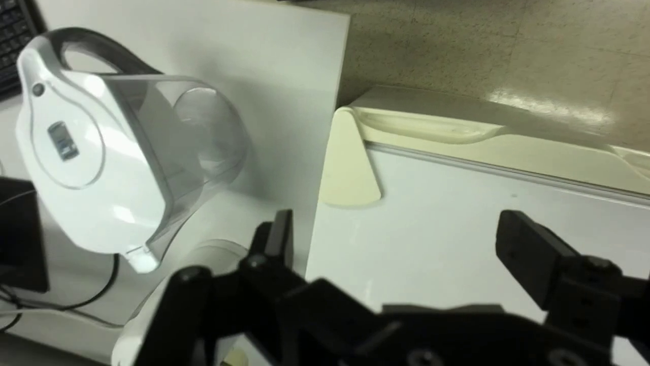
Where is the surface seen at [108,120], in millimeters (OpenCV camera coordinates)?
(-216, -63, 369)

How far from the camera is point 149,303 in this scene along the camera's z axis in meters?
0.550

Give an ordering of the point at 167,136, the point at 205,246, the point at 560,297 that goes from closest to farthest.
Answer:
the point at 560,297 < the point at 167,136 < the point at 205,246

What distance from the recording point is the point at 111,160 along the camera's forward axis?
15.03 inches

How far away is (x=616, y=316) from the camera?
8.7cm

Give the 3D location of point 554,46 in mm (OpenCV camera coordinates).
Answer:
(679, -410, 1109)

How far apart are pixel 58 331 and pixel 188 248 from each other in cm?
43.1

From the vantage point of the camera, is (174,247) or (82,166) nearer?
(82,166)

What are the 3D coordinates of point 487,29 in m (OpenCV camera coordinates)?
(0.492, -0.470, 1.134)

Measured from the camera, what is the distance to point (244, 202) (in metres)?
0.660

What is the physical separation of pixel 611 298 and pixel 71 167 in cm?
45.4

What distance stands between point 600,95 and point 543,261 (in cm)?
127.5

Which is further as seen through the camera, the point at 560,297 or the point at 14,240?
the point at 14,240

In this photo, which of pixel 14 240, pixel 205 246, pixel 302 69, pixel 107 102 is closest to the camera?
pixel 107 102

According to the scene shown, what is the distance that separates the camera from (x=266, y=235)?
0.452ft

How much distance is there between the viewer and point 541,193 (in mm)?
410

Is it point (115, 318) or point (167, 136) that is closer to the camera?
point (167, 136)

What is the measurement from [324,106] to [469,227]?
0.285m

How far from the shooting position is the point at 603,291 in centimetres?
9.8

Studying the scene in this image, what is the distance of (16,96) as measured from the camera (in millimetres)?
680

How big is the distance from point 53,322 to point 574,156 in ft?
3.454

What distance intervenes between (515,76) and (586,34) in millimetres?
209

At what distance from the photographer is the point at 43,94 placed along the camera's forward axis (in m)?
0.377
